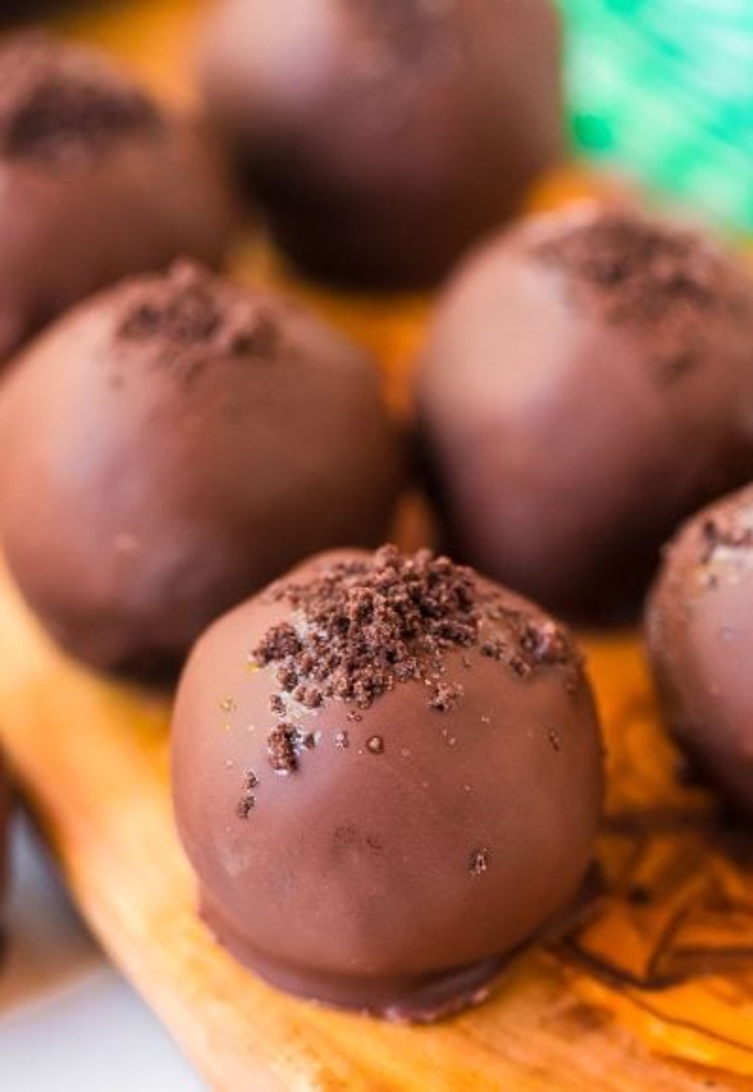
The estimated distance from the chocolate truffle at (384, 780) to the spot at pixel (462, 164) is 4 in.
The distance from the spot at pixel (277, 934) to the spot at pixel (38, 680) is 2 in.
In camera coordinates, the chocolate truffle at (384, 780) has a depth of 7 in.
Looking through the camera, the spot at pixel (435, 626) is about 7 in away.
